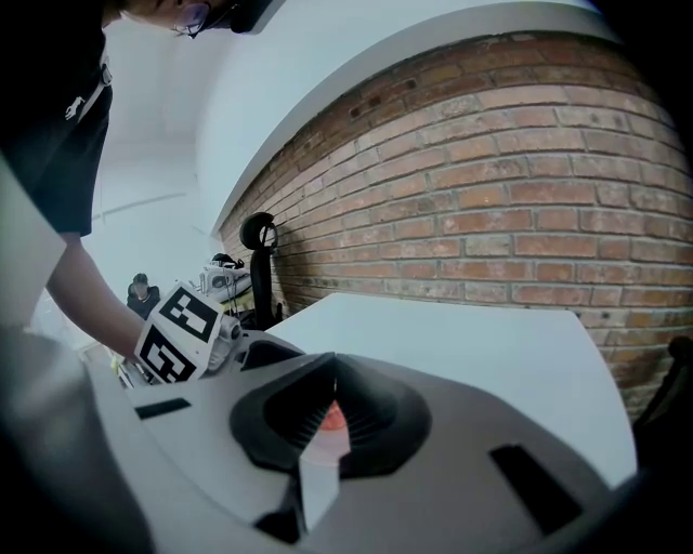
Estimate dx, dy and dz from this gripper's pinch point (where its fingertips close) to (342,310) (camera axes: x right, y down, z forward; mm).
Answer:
(0, 62, 421)

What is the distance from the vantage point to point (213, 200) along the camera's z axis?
111.6 centimetres

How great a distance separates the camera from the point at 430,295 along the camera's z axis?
439 mm

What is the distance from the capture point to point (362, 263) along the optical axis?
0.562 m

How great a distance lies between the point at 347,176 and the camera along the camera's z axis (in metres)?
0.490

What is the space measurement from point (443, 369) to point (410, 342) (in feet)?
0.305

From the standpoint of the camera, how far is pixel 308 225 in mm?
680

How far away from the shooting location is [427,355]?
26.8 centimetres

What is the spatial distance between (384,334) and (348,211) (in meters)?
0.402

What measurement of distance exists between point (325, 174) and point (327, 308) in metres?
0.484

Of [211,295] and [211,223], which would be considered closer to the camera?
[211,295]

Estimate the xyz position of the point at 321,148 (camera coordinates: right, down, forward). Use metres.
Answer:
(-0.087, -0.464, 0.509)

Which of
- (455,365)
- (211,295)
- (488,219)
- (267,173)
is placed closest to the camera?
(455,365)

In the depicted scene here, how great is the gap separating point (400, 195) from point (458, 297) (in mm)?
319

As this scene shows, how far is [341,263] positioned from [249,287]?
0.793m

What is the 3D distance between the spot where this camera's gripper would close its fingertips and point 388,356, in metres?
0.235

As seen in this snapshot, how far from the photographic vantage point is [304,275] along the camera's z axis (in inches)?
31.73

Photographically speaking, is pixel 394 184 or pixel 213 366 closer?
pixel 213 366

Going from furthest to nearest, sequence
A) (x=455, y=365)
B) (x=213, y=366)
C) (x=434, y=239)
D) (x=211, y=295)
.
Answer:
(x=211, y=295) > (x=434, y=239) > (x=455, y=365) > (x=213, y=366)

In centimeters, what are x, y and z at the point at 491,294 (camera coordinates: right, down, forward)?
(36.6, 5.0, 32.7)

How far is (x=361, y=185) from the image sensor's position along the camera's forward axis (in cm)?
47.0

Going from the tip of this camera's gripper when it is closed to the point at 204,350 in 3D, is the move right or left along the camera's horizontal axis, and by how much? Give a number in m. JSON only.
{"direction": "left", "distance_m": 0.115}

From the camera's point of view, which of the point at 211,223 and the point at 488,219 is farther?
the point at 211,223

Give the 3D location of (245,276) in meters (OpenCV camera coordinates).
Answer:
(-0.683, 0.010, 1.023)

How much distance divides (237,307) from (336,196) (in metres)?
0.918

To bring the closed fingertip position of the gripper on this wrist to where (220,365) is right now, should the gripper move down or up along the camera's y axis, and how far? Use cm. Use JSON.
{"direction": "down", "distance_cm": 3.7}

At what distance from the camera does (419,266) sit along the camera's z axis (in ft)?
1.434
